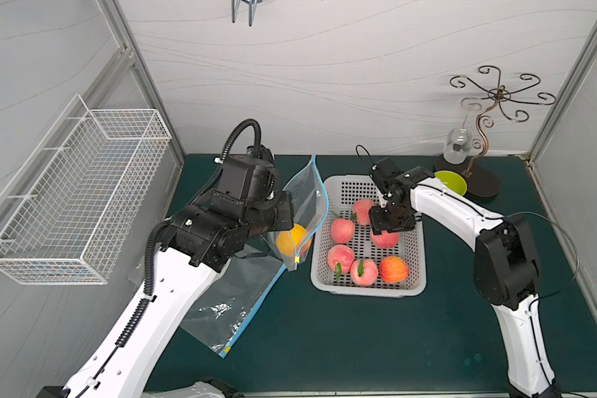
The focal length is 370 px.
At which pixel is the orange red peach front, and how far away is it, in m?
(393, 269), 0.903 m
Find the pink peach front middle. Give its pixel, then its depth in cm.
(365, 272), 89.1 cm
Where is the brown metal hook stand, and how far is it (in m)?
(479, 179), 1.149 m
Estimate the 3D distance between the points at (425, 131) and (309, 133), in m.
0.381
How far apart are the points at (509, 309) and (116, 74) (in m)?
0.966
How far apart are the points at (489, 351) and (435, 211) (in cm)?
40.4
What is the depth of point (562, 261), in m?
0.999
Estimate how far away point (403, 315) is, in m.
0.907
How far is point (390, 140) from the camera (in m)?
1.217
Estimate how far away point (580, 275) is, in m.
1.014
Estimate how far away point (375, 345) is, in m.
0.855
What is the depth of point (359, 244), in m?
1.016
